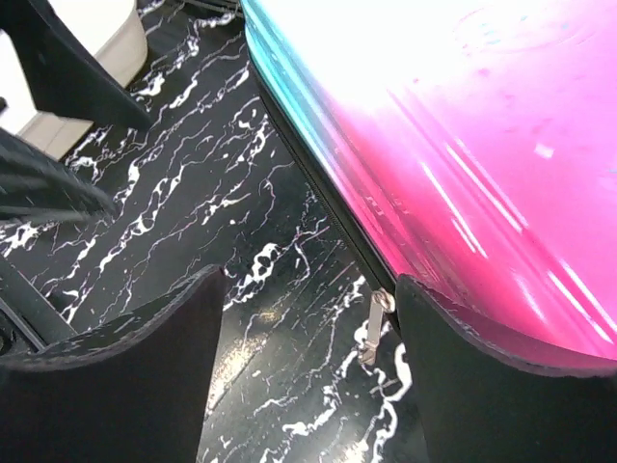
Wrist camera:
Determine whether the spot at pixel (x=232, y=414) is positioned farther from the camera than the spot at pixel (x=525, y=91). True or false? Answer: true
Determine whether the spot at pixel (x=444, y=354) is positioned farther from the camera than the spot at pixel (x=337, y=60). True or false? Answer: false
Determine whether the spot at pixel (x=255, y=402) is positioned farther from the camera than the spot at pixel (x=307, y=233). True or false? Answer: false
